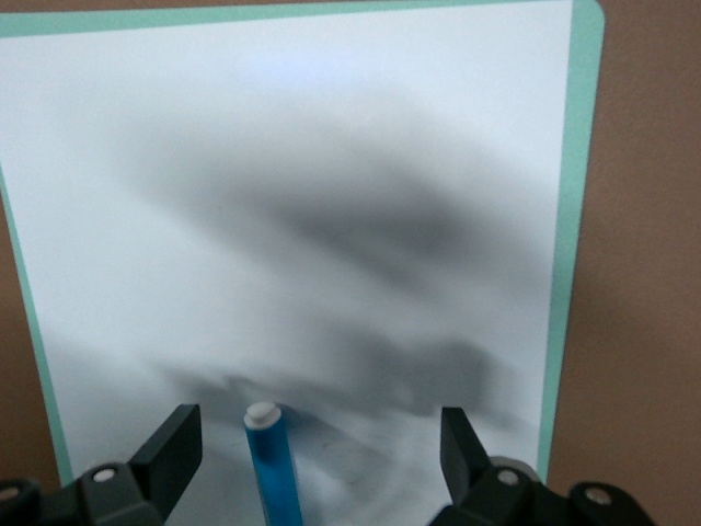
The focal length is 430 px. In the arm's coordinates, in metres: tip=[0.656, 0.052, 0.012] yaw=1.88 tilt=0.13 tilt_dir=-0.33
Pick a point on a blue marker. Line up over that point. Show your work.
Blue marker: pixel (266, 433)
Going straight down, the gripper lands at: (329, 400)
Gap right in the image ~ -0.024 m
Gap up in the image ~ -0.008 m
Image right, in the arm's axes = (cos(yaw), sin(yaw)) = (cos(1.88), sin(1.88)) = (-0.304, 0.953)
Image up, in the arm's axes = (-sin(yaw), cos(yaw)) = (-0.953, -0.304)
Move = gap right * image right + gap up * image up = -0.024 * (-0.304, 0.953) + (-0.008) * (-0.953, -0.304) = (0.015, -0.020) m
New position = tip + move = (0.656, 0.052) + (0.015, -0.020) = (0.671, 0.032) m
Length of the move = sqrt(0.015**2 + (-0.020)**2) = 0.025 m
Already lined up (within 0.02 m)? 0.025 >= 0.02, so no
